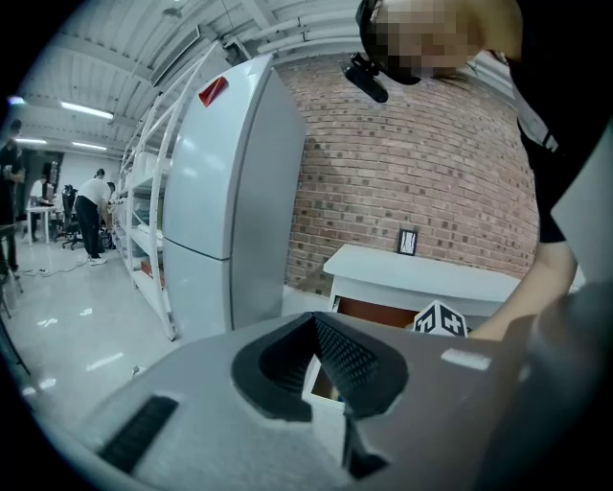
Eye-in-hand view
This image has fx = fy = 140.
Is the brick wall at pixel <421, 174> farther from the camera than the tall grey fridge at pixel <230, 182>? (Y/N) Y
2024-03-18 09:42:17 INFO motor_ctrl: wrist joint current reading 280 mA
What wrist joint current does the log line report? 280 mA
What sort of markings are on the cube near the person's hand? It has bold black-and-white square patterns, like printed tracking markers.
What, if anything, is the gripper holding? The gripper doesn't appear to be holding anything.
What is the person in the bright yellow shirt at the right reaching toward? The shirt is black, not yellow; their arm reaches down by the patterned cube.
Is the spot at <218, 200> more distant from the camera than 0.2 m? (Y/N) Y
